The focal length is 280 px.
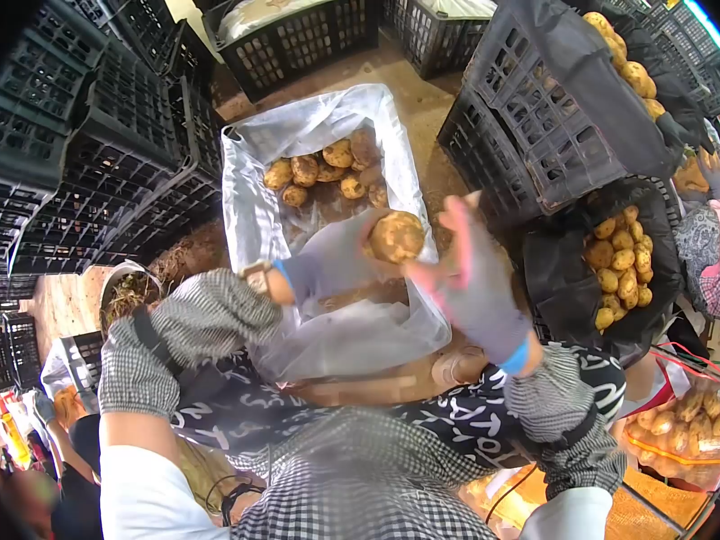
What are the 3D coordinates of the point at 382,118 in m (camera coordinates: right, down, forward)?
(0.038, -0.285, 0.464)

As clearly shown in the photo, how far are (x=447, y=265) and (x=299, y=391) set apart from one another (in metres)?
0.662

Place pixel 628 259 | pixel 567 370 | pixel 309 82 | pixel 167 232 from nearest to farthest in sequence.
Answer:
pixel 567 370
pixel 628 259
pixel 167 232
pixel 309 82

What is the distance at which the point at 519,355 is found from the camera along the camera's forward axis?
0.743ft

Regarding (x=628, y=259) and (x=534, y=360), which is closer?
(x=534, y=360)

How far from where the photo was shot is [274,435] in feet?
1.237

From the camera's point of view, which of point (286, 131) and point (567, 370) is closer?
point (567, 370)

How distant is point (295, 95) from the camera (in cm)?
81.4

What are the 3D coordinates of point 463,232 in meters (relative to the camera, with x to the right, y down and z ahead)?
(0.103, -0.038, 0.262)

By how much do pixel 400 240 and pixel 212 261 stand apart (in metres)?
0.714

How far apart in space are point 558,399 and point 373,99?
21.42 inches

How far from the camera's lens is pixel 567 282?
0.439 metres

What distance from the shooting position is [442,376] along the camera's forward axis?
656 millimetres

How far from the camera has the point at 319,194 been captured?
2.443 feet

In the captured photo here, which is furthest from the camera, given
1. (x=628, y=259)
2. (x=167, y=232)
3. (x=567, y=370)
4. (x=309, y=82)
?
(x=309, y=82)

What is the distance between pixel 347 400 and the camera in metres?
0.692

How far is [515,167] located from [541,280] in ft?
0.798

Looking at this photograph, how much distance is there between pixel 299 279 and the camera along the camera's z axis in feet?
0.933

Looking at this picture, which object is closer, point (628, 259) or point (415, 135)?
point (628, 259)

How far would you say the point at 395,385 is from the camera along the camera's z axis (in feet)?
2.229

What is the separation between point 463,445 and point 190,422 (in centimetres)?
42.1

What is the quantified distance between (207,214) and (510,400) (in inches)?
35.77

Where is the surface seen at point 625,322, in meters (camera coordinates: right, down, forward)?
(1.004, 0.193, 0.673)
